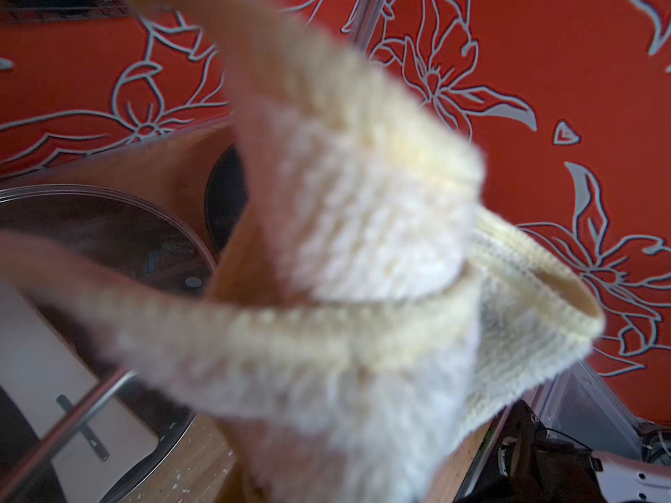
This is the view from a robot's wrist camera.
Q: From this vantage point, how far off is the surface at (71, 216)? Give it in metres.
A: Around 0.344 m.
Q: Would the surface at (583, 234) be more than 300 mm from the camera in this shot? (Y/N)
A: Y.
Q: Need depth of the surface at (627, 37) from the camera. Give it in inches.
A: Around 13.8 in.
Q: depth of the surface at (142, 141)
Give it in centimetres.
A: Around 48.6 cm.
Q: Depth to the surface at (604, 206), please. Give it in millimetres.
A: Around 463 mm.
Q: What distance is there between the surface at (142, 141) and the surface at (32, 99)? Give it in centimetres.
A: Around 13.4 cm.
